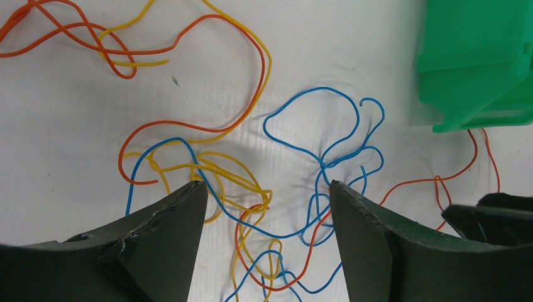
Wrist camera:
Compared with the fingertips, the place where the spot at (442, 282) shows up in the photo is lower.
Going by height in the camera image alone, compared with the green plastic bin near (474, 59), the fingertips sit lower.
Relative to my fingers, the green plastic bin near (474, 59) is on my right.
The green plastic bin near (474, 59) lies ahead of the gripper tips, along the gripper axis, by 92 mm.
